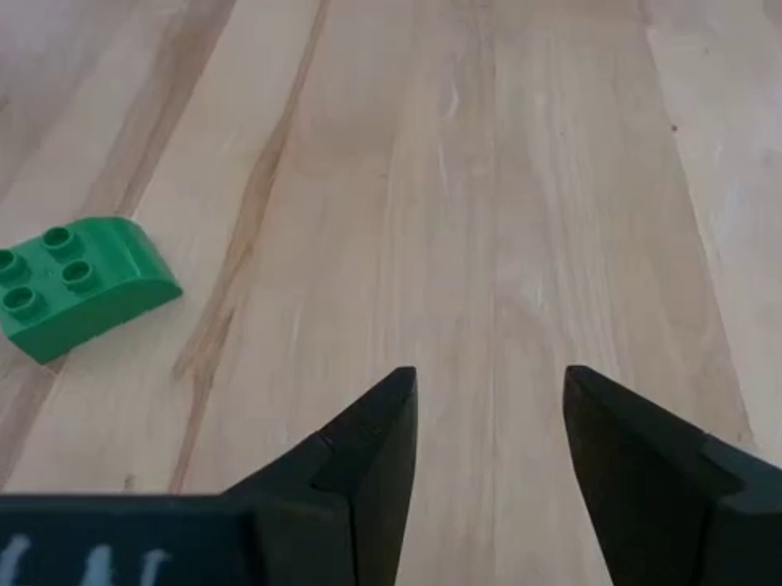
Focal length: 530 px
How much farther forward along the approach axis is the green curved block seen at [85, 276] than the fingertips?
5 cm.
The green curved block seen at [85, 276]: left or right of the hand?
Left.
